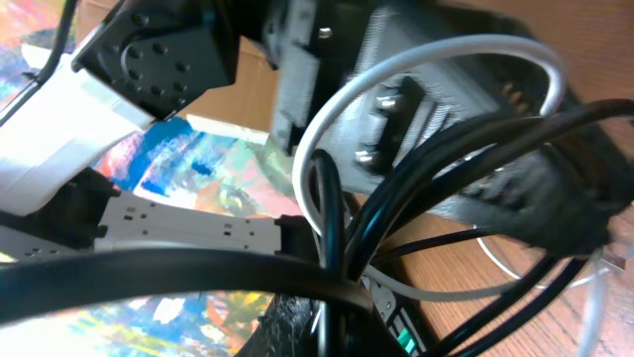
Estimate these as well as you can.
Find the distance between pixel (575, 247) and the camera.
A: 0.029 meters
B: 0.049 meters
C: 0.082 meters
D: 0.017 meters

C

Find the distance between pixel (434, 128) and the camera.
A: 0.054 meters
B: 0.095 meters
C: 0.168 meters

B

Find the distance between pixel (24, 22) and the camera.
A: 1.294 meters
B: 0.715 meters

B

